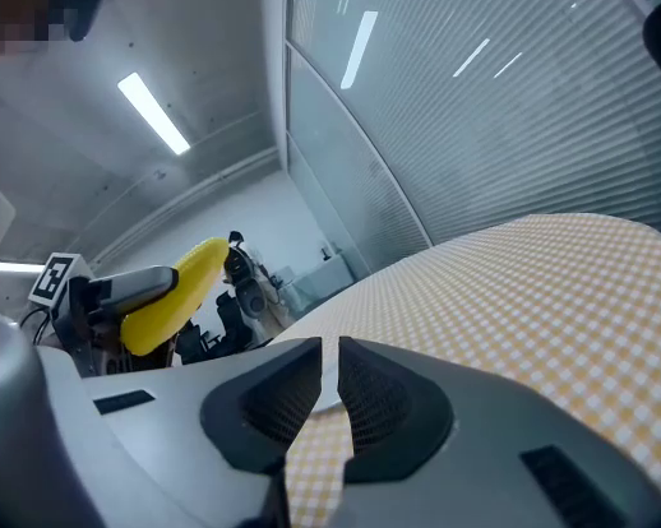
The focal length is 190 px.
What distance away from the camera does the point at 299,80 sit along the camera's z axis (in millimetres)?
1092

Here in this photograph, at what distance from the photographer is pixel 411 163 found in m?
0.772

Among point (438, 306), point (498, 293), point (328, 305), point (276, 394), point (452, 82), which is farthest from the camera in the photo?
point (328, 305)

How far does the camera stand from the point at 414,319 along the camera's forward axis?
1.163 feet

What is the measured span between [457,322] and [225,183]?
131.83 inches

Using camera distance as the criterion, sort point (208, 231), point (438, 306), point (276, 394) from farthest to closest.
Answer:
point (208, 231), point (438, 306), point (276, 394)

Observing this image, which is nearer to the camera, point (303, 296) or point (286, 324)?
point (286, 324)

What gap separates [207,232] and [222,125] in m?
1.850

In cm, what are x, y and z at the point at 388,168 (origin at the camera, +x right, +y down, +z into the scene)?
(30.9, -49.7, 91.9)

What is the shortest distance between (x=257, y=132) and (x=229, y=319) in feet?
10.040

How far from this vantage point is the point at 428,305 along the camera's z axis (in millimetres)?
366

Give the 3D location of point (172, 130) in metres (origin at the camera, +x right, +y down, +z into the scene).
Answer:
(-1.679, -1.366, 1.403)

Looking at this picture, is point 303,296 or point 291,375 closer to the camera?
point 291,375

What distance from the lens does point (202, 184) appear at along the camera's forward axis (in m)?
2.404

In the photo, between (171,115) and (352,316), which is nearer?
(352,316)

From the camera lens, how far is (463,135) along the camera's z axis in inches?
19.12

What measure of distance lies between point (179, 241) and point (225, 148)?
5.930 feet

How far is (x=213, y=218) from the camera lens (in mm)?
2956

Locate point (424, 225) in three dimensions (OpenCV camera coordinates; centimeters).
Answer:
(48.9, -19.6, 93.1)

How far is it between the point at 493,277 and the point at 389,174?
2.654 feet

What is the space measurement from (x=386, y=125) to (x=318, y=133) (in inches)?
31.92

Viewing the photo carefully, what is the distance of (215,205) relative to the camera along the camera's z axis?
2.954 meters

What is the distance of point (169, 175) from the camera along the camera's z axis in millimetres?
2437
